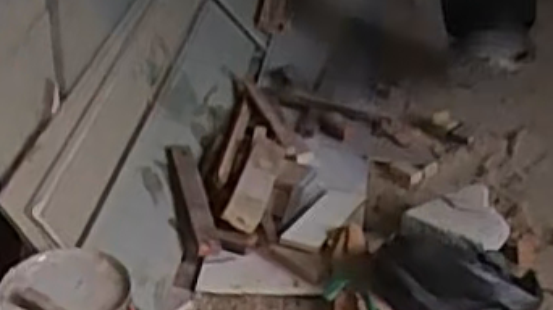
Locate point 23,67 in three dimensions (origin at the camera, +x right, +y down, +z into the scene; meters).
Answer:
(-0.346, -0.120, 1.333)

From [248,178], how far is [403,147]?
1.067 feet

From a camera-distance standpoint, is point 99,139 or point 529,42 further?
point 529,42

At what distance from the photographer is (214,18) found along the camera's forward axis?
1.90m

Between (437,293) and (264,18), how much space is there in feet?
3.12

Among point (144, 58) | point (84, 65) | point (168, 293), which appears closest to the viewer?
point (168, 293)

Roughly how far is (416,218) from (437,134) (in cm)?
37.0

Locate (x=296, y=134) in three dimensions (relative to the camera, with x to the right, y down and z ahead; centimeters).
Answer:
(3.4, -3.4, 166.8)

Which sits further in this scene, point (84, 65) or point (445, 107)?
point (445, 107)

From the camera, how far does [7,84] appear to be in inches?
51.69

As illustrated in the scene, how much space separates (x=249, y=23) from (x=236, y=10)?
0.118 feet

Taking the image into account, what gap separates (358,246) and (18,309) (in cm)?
48.8

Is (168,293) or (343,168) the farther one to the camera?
(343,168)

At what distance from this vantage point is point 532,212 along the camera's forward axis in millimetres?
1409

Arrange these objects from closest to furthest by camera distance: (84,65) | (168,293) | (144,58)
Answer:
(168,293) → (84,65) → (144,58)

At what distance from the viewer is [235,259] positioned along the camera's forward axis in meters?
1.38

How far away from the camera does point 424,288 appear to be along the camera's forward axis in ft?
3.98

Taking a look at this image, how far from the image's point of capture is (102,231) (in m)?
1.40

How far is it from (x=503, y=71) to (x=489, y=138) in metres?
0.12

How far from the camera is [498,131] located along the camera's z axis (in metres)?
1.67

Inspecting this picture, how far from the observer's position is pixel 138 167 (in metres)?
1.41

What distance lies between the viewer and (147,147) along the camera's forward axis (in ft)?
4.76

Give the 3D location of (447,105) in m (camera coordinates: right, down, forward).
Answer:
(0.296, -0.085, 1.710)
